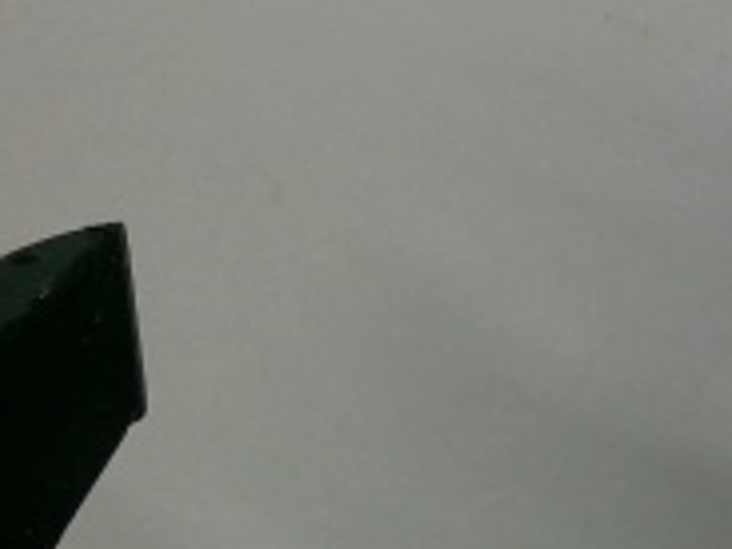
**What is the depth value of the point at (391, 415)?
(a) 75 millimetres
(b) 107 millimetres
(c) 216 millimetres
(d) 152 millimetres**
(d)

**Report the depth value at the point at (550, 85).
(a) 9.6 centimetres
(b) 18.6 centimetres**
(b)

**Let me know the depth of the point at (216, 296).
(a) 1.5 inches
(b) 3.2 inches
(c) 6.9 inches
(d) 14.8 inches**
(c)

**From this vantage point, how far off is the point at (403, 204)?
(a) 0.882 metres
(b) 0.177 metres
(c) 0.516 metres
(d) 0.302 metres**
(b)

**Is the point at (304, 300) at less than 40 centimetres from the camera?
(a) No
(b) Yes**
(b)

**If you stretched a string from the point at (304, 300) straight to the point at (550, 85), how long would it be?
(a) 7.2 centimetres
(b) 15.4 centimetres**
(a)

